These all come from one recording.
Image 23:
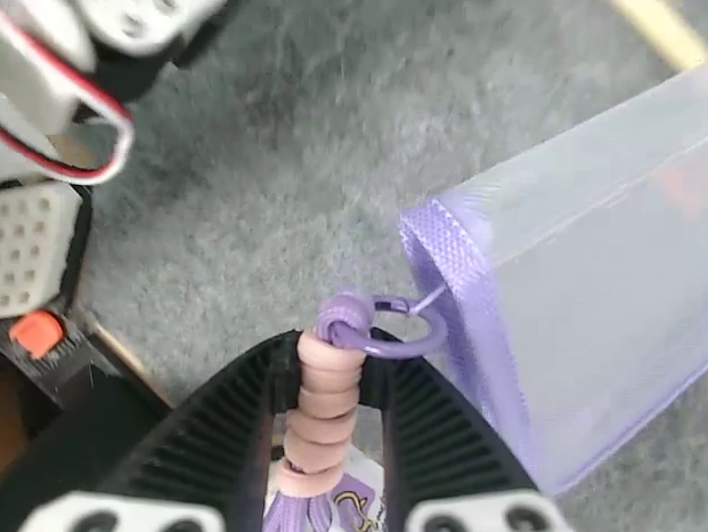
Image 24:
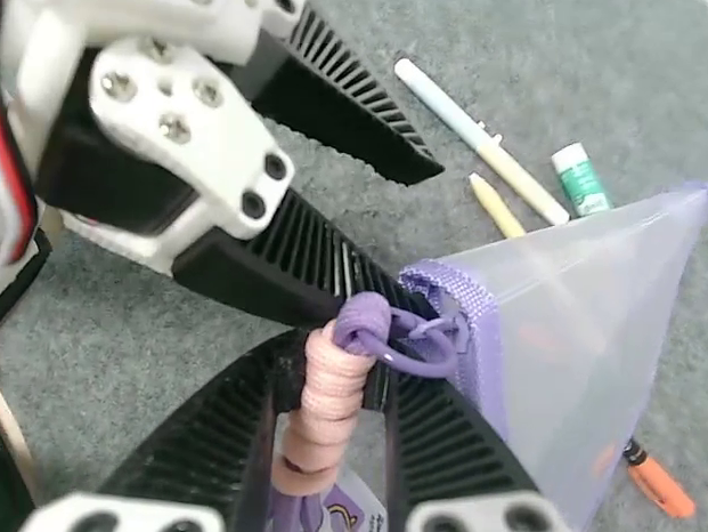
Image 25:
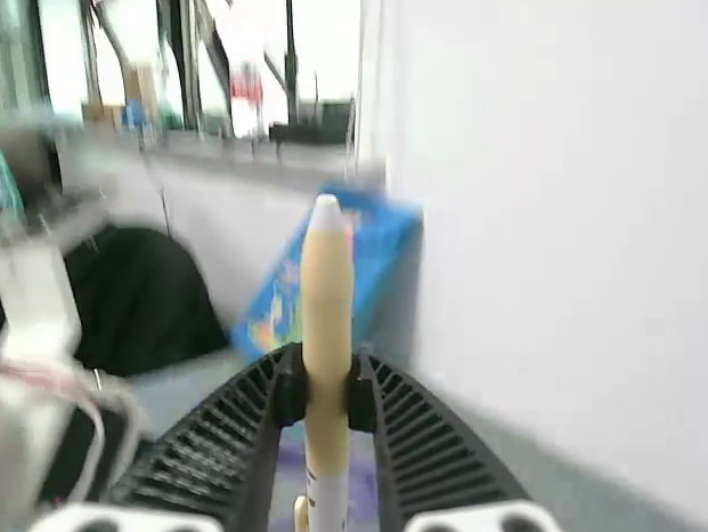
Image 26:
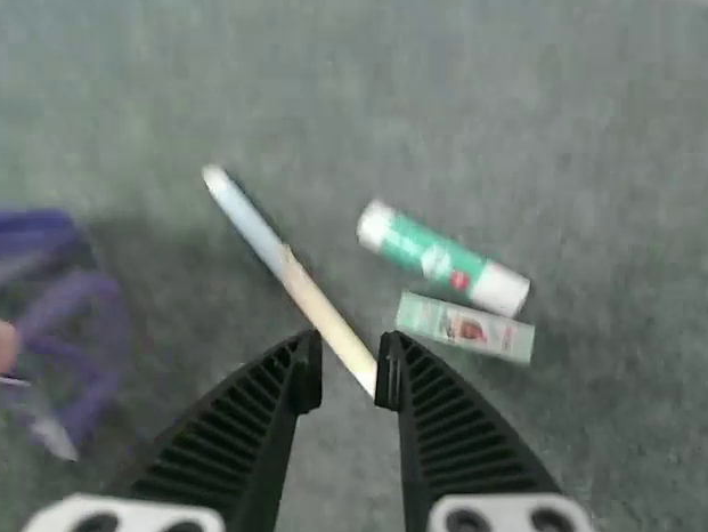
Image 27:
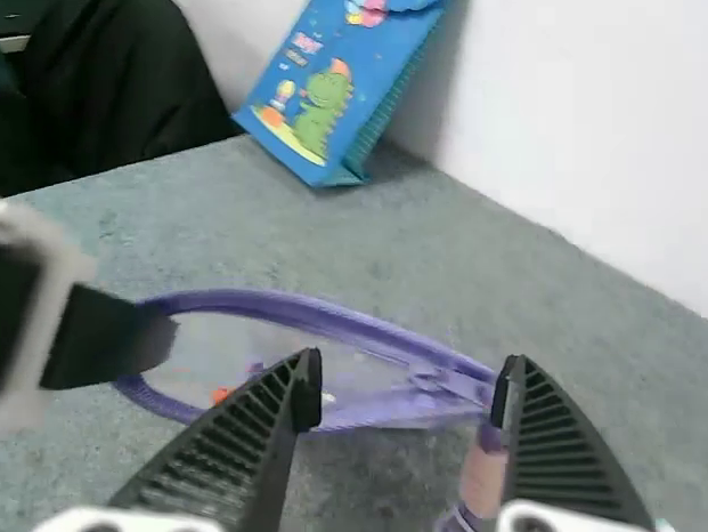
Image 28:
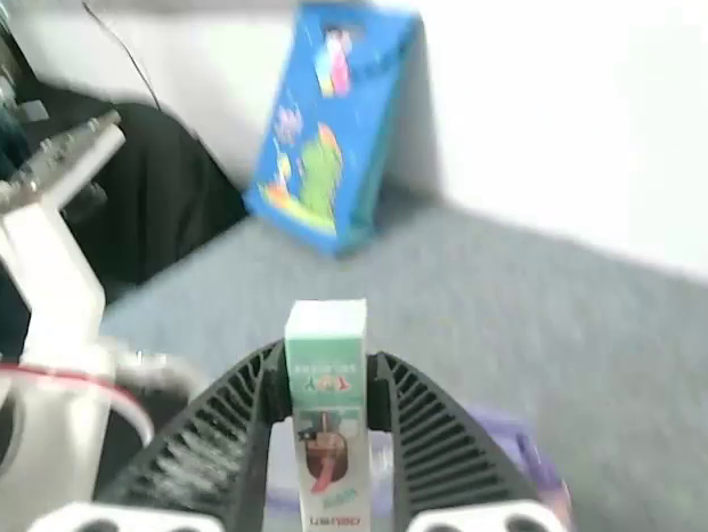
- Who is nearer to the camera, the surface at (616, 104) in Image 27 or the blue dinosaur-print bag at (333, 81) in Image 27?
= surface at (616, 104) in Image 27
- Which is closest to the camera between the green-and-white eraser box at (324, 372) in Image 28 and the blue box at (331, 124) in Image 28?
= green-and-white eraser box
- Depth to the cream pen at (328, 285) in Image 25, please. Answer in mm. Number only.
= 112
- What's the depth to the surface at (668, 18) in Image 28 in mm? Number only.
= 369
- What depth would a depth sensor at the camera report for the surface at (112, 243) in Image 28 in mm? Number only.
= 1016
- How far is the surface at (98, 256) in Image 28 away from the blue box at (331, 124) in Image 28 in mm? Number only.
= 669
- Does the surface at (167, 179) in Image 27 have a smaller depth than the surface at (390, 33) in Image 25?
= Yes
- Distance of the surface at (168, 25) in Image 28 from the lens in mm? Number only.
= 970
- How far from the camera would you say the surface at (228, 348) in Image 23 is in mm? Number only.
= 250
